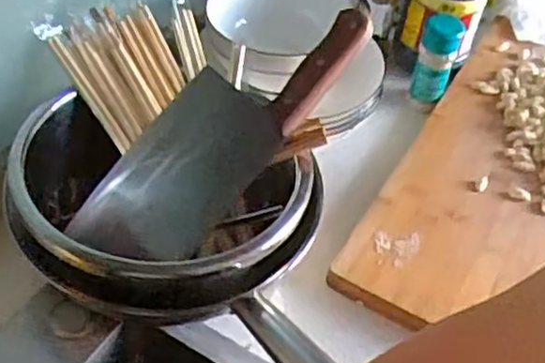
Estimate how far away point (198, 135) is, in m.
0.579
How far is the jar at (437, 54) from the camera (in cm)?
75.6
